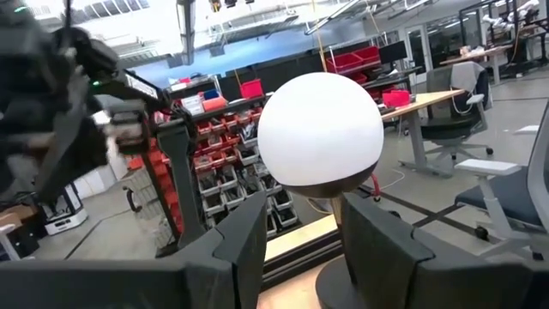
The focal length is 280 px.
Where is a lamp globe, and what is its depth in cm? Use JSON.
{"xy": [319, 129], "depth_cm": 37.7}
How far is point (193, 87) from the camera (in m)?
3.728
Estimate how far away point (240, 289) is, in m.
0.063
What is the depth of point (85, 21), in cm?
359.9
